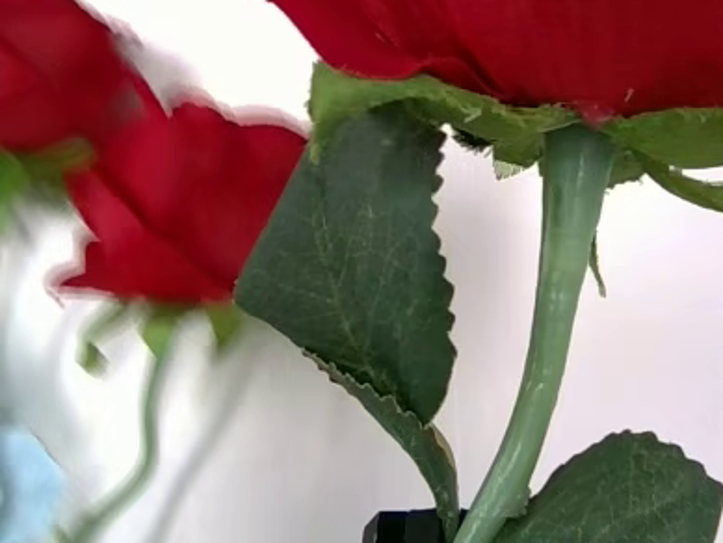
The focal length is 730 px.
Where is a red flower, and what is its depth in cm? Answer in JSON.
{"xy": [186, 201], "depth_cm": 20.1}
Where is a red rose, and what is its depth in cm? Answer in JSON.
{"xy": [56, 69], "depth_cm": 23.7}
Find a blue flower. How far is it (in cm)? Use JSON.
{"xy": [32, 512], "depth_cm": 25.4}
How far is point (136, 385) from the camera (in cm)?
26.0
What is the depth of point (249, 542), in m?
0.237
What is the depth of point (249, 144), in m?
0.208
